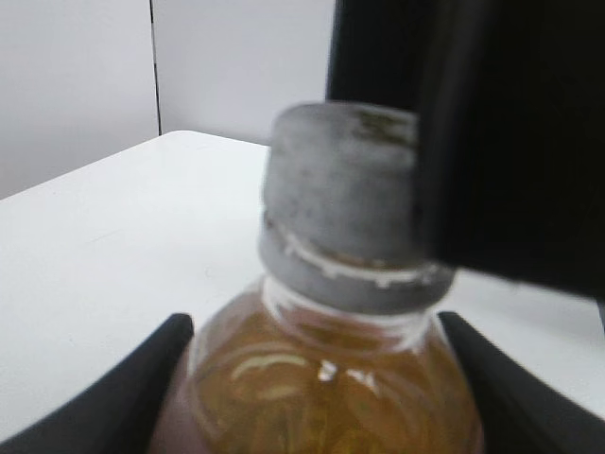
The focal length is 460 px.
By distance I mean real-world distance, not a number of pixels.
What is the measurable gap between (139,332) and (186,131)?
15.56 inches

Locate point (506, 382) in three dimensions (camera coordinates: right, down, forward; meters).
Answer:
(0.037, 0.031, 0.084)

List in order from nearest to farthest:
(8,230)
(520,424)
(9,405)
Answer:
(520,424), (9,405), (8,230)

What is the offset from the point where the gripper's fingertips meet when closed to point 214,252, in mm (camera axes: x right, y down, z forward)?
(-72, -3, 247)

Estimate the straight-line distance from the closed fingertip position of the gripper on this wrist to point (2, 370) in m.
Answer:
0.209

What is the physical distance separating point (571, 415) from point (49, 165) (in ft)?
1.897

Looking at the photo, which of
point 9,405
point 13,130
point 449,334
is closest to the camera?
point 449,334

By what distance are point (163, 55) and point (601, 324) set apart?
58.0 centimetres

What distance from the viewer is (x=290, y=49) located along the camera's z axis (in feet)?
1.849

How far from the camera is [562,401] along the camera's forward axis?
0.258 ft

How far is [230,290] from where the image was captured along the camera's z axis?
32.3 centimetres

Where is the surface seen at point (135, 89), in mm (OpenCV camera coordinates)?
(-222, -162, 623)

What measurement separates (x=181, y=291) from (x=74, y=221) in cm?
13.6

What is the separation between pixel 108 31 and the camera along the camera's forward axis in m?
0.559

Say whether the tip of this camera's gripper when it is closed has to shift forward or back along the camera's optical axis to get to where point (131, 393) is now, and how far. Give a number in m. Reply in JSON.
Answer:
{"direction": "back", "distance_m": 0.037}

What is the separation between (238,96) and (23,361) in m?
0.437

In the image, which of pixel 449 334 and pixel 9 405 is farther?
pixel 9 405

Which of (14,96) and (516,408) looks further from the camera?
(14,96)

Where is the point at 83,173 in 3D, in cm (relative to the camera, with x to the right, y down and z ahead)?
(-22.3, -3.9, 47.7)

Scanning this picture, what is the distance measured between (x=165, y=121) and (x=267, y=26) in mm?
218

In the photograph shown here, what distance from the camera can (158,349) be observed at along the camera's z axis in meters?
0.098

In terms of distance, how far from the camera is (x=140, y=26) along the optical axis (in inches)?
23.63

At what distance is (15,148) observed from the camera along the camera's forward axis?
0.498 meters

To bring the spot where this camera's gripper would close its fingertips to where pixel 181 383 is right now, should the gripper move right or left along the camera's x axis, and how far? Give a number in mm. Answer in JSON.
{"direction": "left", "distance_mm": 29}

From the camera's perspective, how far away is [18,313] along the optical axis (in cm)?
28.5

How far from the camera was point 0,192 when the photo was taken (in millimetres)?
496

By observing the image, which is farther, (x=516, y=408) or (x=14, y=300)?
(x=14, y=300)
